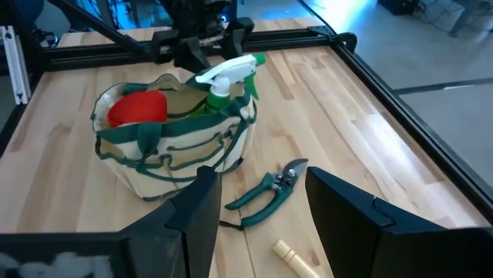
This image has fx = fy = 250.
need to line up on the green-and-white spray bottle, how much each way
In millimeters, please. 23 mm left and 24 mm up.
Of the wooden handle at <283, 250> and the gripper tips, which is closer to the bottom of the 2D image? The wooden handle at <283, 250> is nearer the bottom of the 2D image than the gripper tips.
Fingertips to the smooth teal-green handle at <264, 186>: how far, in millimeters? approx 277 mm
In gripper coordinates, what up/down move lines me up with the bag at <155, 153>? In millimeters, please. The gripper's vertical error to the bag at <155, 153>, expressed in its own frame, is 58 mm down.
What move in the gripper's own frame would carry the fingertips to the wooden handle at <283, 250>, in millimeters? 38 mm right, 193 mm down and 154 mm forward in the gripper frame.
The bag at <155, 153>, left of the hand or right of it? I'd say left.
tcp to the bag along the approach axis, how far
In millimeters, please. 155 mm forward.
